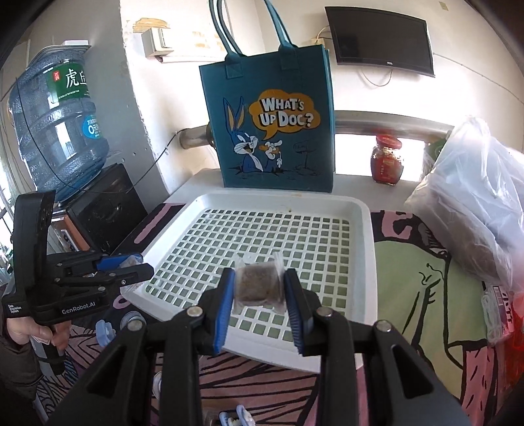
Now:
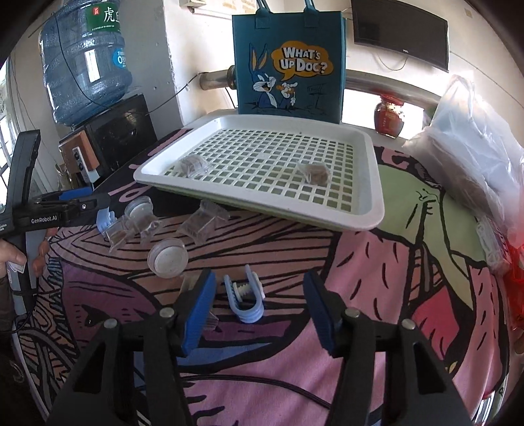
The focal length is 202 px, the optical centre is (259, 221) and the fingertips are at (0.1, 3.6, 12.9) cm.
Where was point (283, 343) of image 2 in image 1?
out of view
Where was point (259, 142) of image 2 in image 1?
[247, 227]
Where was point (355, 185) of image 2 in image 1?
[350, 283]
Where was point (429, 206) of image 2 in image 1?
[432, 292]
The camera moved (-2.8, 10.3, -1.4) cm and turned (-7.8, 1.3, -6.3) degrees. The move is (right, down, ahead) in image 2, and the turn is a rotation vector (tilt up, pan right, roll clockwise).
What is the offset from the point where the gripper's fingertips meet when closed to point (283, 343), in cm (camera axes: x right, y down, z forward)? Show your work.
Match in image 1: out of view, so can't triangulate
Estimated depth: about 11.9 cm
Right of the camera: about 1.6 cm
Down from the camera: about 8.4 cm
Offset = (right, down, depth) - fingertips = (1.6, 8.4, 11.9) - (0.1, 3.6, 12.9) = (1.5, 4.8, -1.0) cm
Between the fingers? no
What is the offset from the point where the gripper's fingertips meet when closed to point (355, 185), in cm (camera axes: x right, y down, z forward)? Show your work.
Match in image 1: (350, 283)
Lens distortion: too large to triangulate
Estimated depth: about 22.0 cm
Right of the camera: about 11.4 cm
Down from the camera: about -4.3 cm
Offset = (right, down, depth) - fingertips = (11.4, -4.3, 22.0) - (0.1, 3.6, 12.9) = (11.3, -7.9, 9.1) cm
Between the fingers? no
